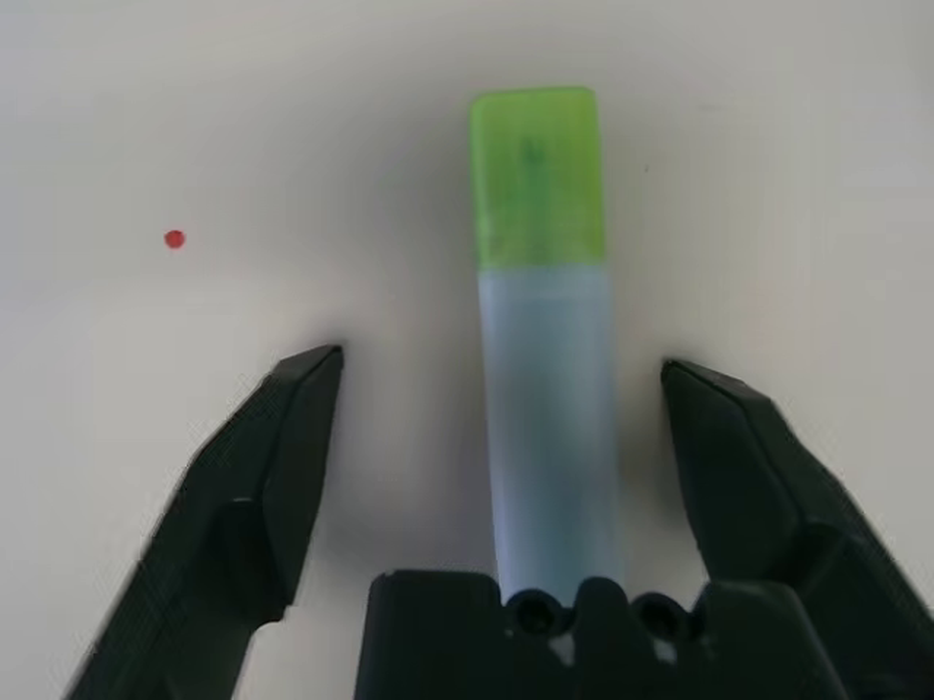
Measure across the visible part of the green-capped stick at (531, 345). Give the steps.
Actual size ≈ 2.4 cm
Edges: (483, 349), (608, 341)
Size in pixels = √((608 − 483)² + (349 − 341)²) = 125 px
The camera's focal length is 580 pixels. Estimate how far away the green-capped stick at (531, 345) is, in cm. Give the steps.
Distance = focal length × actual size ÷ size in pixels = 580 × 2.4 ÷ 125 = 11.1 cm
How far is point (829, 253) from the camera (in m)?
0.116
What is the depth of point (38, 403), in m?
0.128
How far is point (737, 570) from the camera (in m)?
0.087
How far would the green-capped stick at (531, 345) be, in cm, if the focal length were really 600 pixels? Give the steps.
Distance = focal length × actual size ÷ size in pixels = 600 × 2.4 ÷ 125 = 11.5 cm
